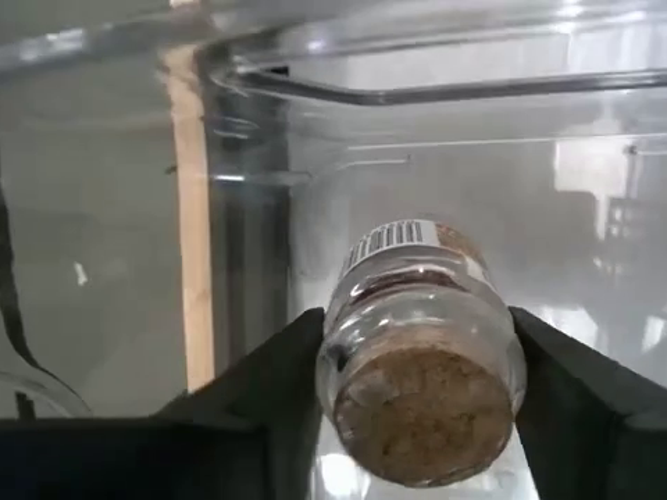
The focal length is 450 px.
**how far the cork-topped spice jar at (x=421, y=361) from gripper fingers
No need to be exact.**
Estimated at 0.04 meters.

